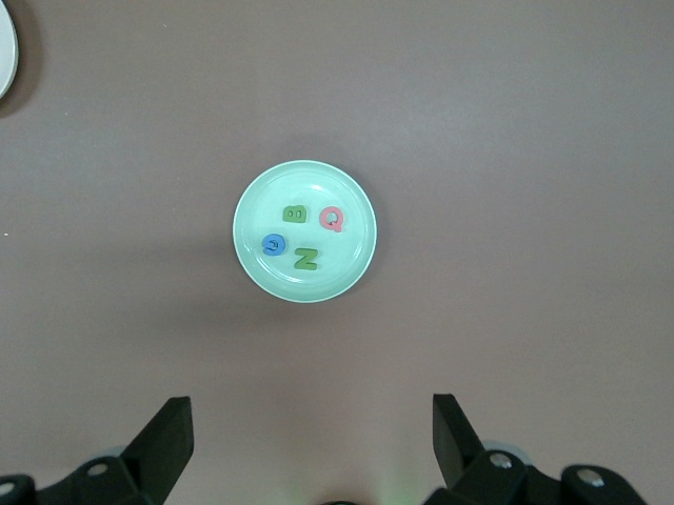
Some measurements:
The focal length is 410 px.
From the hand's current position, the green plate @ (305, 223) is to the left.
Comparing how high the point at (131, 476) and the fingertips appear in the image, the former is lower.
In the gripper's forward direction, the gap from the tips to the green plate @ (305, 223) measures 0.43 m.
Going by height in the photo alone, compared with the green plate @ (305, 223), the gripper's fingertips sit lower.
